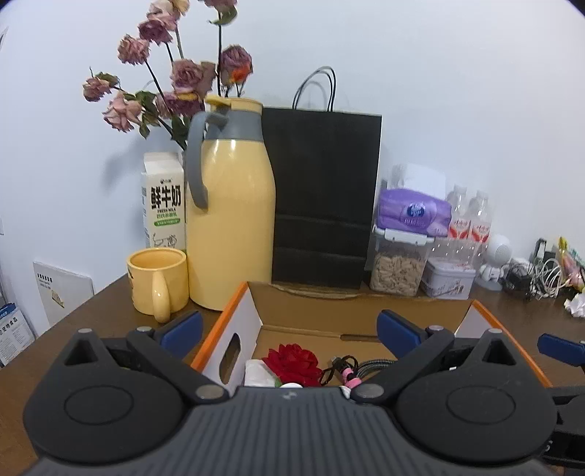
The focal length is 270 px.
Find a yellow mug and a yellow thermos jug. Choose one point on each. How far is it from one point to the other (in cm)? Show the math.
Yellow mug: pixel (157, 280), depth ≈ 32.9 cm
Yellow thermos jug: pixel (232, 220), depth ≈ 36.5 cm
Offset in the image plane ≈ 12.6 cm
Depth offset = 36.5 - 32.9 = 3.6 cm
Distance = √(offset in the image plane² + depth offset²) = √(12.6² + 3.6²) = 13.1 cm
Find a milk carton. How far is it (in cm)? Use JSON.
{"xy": [163, 200], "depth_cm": 45.2}
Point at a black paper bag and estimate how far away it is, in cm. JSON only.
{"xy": [322, 198], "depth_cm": 48.8}
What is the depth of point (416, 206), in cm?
44.0
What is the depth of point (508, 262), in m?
0.550
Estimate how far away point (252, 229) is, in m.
0.383
